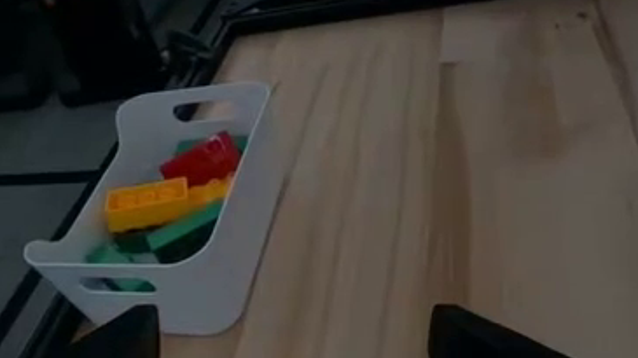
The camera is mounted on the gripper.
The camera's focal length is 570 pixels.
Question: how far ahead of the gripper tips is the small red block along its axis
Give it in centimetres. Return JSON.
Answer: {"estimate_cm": 36.0}

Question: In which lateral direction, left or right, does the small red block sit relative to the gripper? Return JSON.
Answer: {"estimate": "left"}

